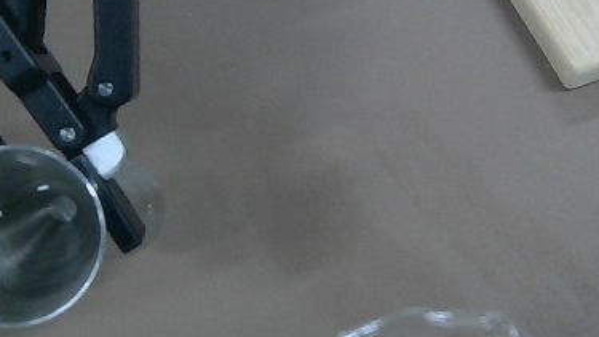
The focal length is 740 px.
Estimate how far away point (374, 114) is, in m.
0.38
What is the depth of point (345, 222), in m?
0.35
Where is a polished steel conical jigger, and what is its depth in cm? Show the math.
Position in the image: (11, 222)
Edges: (10, 146), (10, 326)
Size in pixels = 326 - 146 = 180 px
Real size ≈ 4.8 cm
Depth = focal length · real size / size in pixels = 740 · 4.8 / 180 = 19.7 cm
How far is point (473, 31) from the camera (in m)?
0.40
